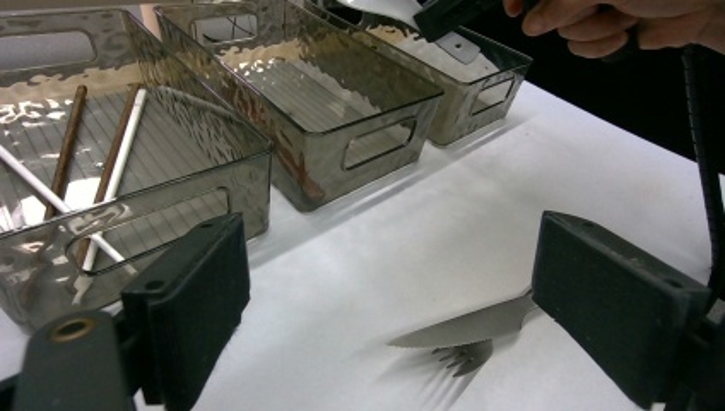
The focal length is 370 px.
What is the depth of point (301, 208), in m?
0.298
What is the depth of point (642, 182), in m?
0.432
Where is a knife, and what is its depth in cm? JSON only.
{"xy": [495, 321], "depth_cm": 24.1}
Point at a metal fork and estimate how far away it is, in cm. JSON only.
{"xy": [469, 355], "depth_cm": 23.7}
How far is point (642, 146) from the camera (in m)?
0.503
